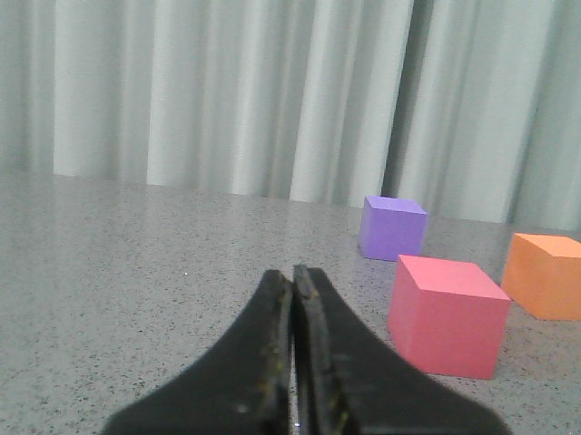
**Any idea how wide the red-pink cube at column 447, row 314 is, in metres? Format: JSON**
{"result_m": 0.084}

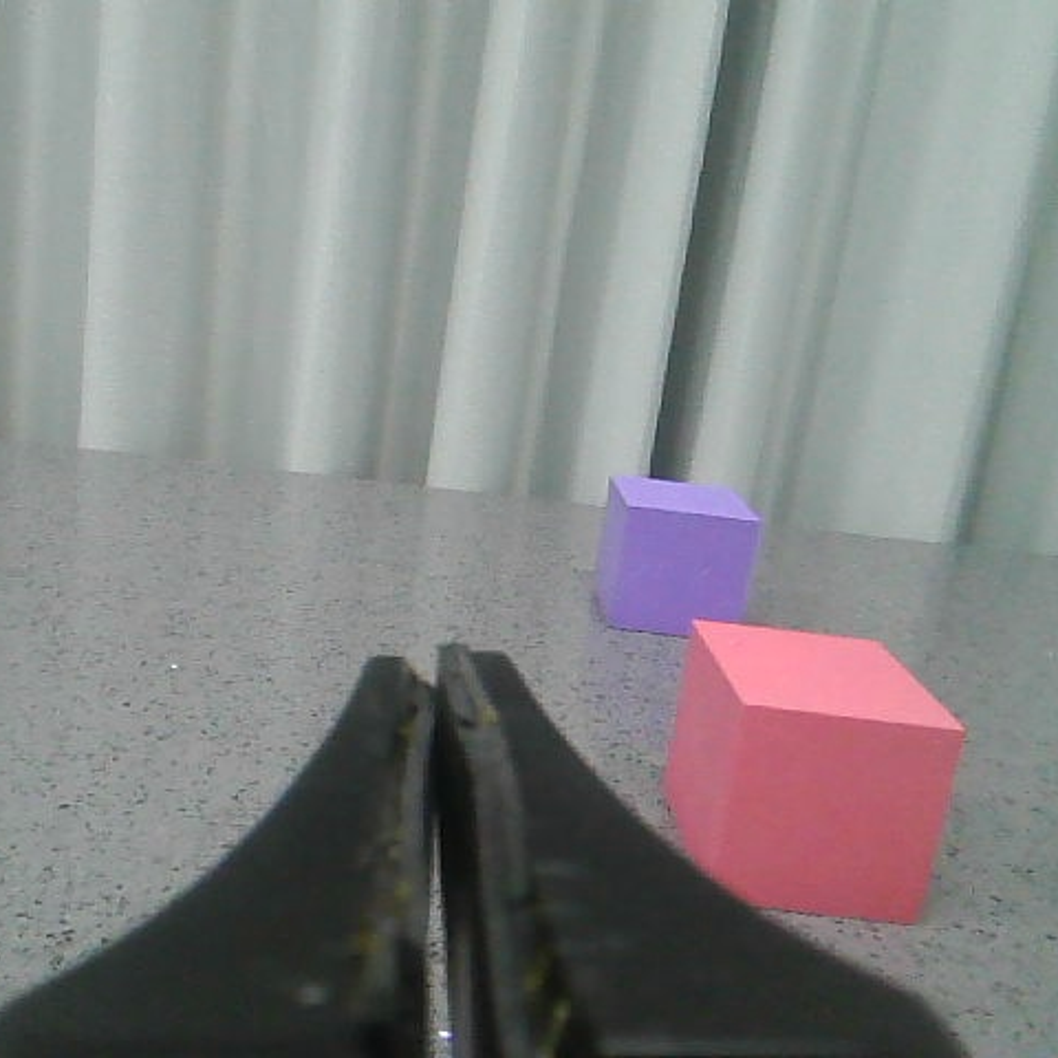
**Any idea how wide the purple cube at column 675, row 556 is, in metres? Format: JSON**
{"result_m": 0.069}

